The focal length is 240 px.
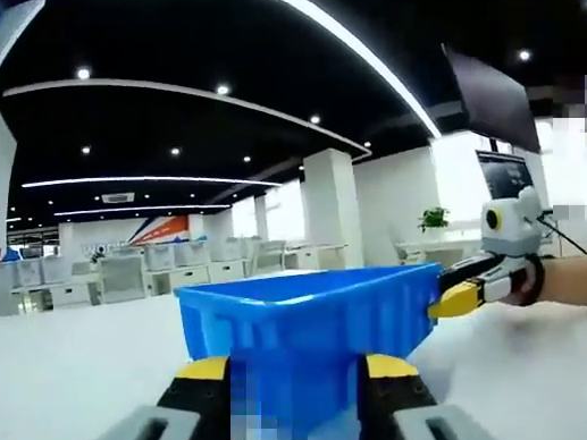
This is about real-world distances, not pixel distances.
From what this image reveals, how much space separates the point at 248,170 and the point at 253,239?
3.186 metres

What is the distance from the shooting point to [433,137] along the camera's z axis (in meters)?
4.114

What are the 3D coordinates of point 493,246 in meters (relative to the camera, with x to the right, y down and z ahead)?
(0.245, 0.026, 0.215)

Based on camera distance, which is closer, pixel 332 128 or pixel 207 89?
pixel 207 89

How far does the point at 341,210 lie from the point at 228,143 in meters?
2.426

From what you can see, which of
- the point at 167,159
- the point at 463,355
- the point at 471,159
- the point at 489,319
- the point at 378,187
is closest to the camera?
the point at 463,355

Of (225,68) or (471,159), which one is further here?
(471,159)

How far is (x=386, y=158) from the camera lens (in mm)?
4929

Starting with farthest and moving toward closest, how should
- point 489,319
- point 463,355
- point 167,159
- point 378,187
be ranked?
point 378,187 > point 167,159 > point 489,319 > point 463,355

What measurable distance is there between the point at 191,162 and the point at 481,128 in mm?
4965

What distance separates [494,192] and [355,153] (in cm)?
464.0

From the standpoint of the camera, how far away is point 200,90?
2.324 metres

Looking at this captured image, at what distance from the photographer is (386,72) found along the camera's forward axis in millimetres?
2087

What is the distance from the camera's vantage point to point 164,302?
625 mm

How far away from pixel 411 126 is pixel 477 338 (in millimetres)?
4552

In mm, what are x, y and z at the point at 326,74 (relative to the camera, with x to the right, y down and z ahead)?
(405, -1869, 2612)

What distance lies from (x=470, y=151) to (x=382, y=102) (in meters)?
2.084

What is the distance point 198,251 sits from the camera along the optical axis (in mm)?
2222

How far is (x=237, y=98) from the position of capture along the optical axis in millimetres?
2761

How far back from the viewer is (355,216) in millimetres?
4654

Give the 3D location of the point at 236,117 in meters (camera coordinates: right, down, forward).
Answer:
(-0.871, -1.601, 3.383)

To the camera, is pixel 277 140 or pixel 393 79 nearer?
pixel 393 79

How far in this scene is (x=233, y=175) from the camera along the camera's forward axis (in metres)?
5.630
